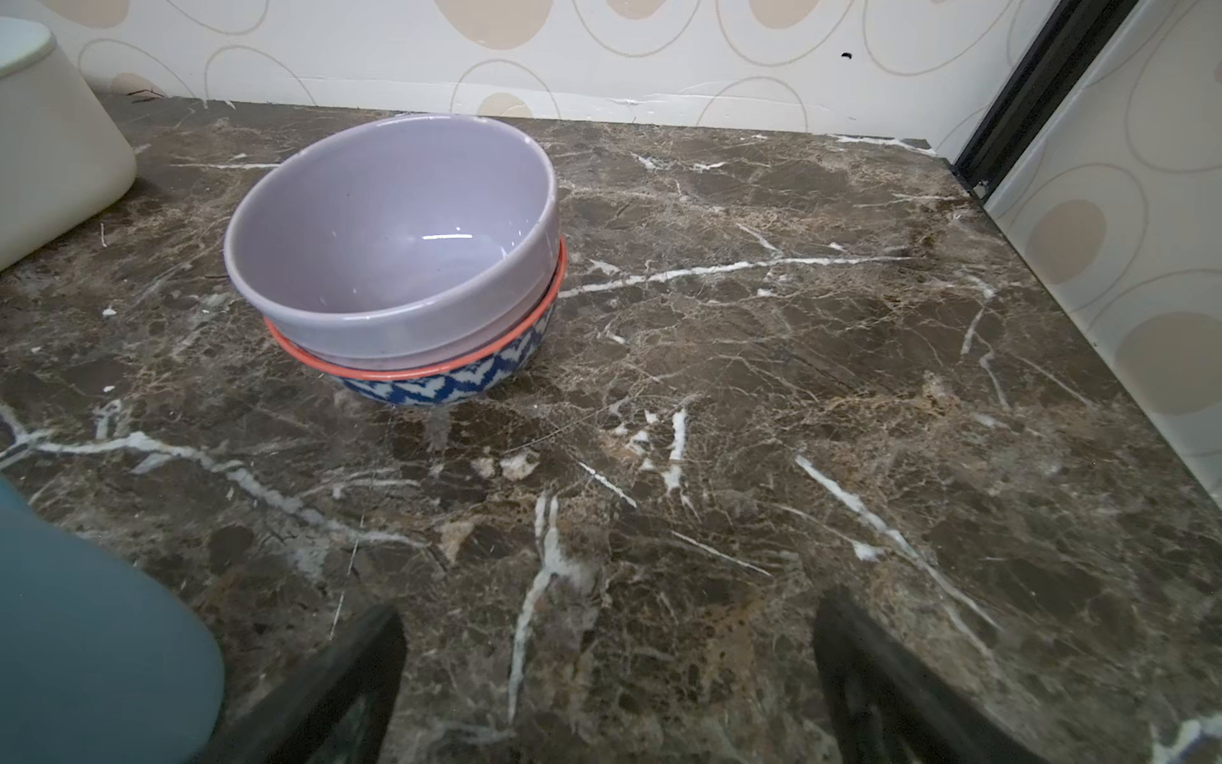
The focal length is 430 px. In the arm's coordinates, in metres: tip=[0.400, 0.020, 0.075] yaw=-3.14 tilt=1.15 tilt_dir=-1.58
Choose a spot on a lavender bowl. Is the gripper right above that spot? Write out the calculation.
Lavender bowl: pixel (392, 242)
Where the gripper would land: (602, 667)
Error right in the picture ≈ -0.097 m
Error up in the picture ≈ 0.149 m
Picture right, in the arm's axes = (cos(yaw), sin(yaw)) = (cos(-3.14), sin(-3.14)) = (-1.000, -0.002)
Picture up, in the arm's axes = (-sin(yaw), cos(yaw)) = (0.002, -1.000)
Move = error right × picture right + error up × picture up = -0.097 × (-1.000, -0.002) + 0.149 × (0.002, -1.000) = (0.097, -0.149) m
Target = tip + move = (0.400, 0.020) + (0.097, -0.149) = (0.497, -0.129) m
Distance to move = √(0.097² + (-0.149)²) = 0.178 m
Lined up (within 0.02 m)? 0.178 ≥ 0.02, so no
